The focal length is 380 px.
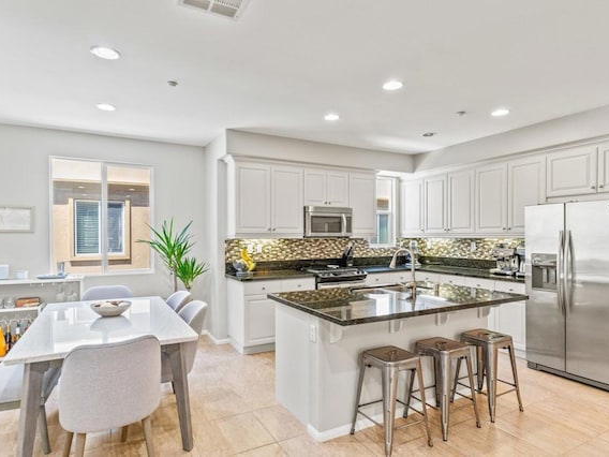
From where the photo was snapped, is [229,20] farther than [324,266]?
No

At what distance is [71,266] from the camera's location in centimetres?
475

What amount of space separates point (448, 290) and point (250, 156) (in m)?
2.72

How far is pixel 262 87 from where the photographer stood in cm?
323

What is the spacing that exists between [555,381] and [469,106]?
2.77m

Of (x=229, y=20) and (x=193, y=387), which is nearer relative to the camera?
(x=229, y=20)

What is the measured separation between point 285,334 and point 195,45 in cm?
217

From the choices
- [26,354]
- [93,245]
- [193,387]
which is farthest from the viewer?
[93,245]

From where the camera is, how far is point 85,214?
15.9ft

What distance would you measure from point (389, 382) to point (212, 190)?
3.50m

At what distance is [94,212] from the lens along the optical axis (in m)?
4.89

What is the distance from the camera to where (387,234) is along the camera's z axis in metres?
6.39

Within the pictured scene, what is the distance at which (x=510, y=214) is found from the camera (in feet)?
15.2

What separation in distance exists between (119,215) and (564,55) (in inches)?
194

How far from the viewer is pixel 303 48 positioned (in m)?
2.55

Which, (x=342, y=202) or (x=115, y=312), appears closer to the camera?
(x=115, y=312)

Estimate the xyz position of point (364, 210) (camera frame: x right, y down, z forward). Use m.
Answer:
(0.87, -0.26, 5.62)

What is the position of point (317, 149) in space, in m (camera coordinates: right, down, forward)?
(0.18, -1.05, 5.15)

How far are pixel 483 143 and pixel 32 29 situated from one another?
15.5 feet

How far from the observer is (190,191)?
5.37 m

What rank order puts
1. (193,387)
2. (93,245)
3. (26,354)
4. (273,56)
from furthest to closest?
(93,245) > (193,387) > (273,56) > (26,354)

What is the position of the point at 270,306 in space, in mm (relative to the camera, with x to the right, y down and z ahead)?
(-406, 935, 4625)

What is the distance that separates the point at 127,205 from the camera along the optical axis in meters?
5.07
